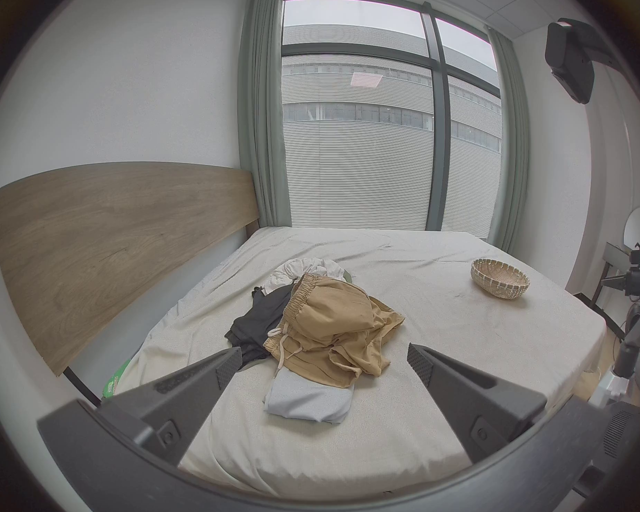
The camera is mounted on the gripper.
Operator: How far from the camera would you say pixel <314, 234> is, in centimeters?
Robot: 125
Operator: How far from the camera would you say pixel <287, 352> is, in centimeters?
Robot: 34
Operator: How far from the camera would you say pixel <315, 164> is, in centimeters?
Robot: 142
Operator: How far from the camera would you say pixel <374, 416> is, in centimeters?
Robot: 24
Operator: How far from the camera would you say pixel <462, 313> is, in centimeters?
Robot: 47
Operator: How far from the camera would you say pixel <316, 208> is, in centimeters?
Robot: 155
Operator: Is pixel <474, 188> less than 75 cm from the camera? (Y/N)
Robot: N
